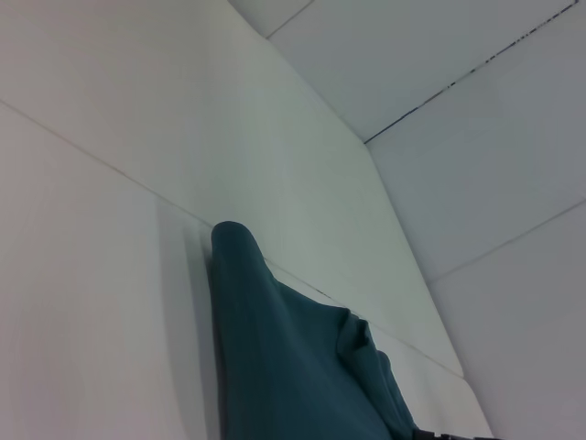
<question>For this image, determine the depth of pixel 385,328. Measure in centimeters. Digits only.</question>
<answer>74.6</answer>
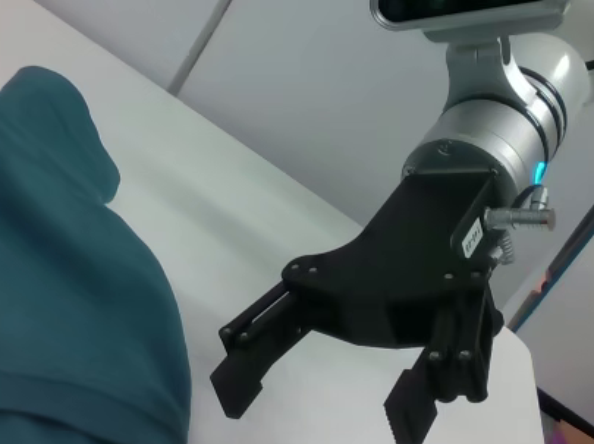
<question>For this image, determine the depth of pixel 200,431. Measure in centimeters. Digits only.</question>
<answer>39.7</answer>
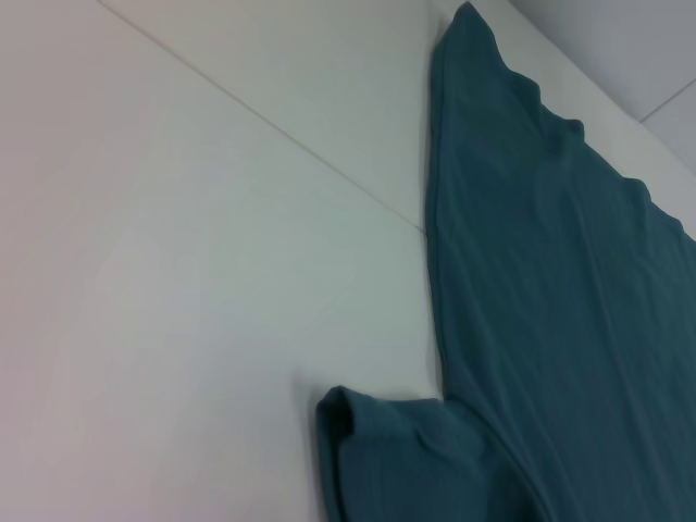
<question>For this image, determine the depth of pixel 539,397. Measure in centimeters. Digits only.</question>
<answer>33.6</answer>
